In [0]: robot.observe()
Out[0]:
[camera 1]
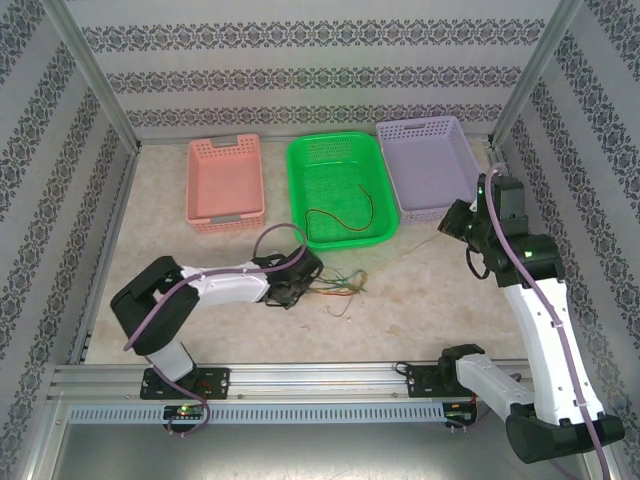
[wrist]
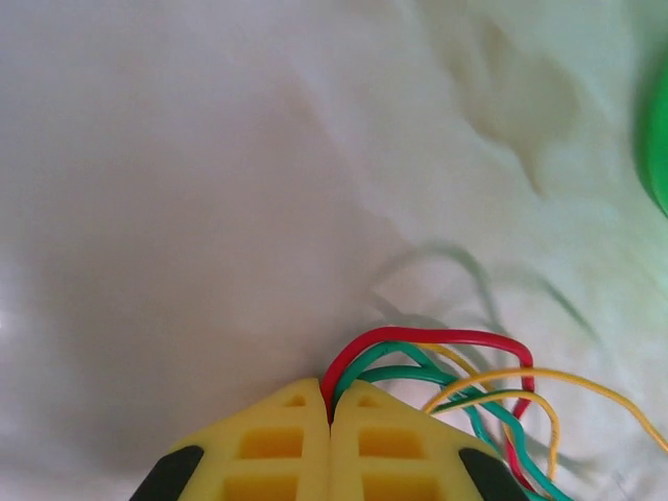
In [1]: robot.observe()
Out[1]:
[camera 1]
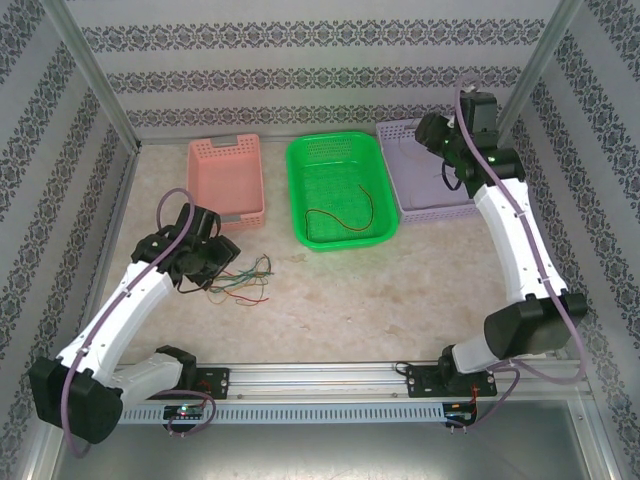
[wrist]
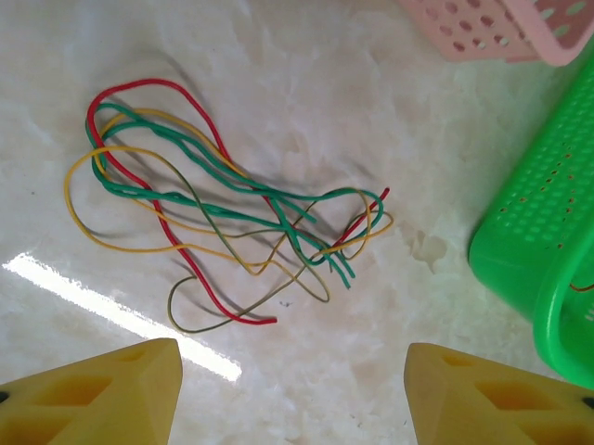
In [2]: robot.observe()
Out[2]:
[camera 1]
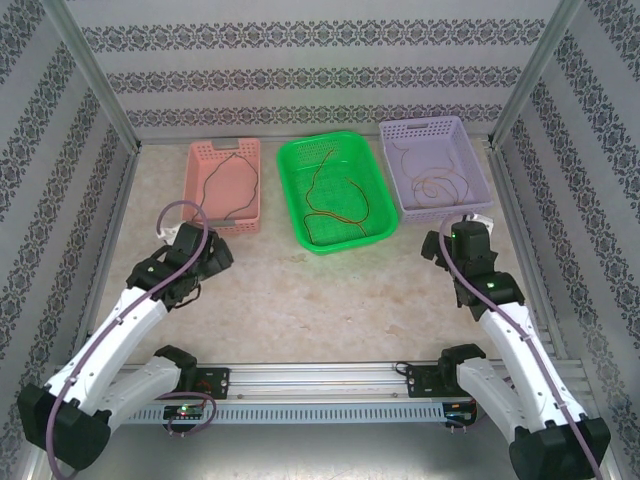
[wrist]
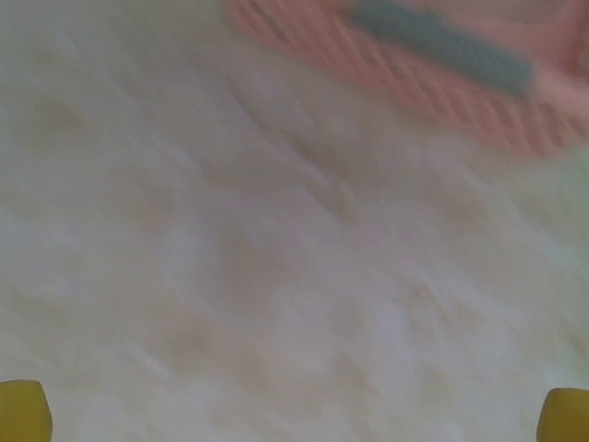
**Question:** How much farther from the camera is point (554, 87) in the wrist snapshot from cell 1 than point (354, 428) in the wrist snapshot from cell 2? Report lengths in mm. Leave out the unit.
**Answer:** 66

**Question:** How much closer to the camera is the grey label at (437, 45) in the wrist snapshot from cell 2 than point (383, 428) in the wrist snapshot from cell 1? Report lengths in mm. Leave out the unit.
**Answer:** 140

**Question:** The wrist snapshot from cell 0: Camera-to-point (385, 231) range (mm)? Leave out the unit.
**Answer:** 92

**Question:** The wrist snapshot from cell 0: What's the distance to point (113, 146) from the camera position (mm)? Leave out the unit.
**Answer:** 68

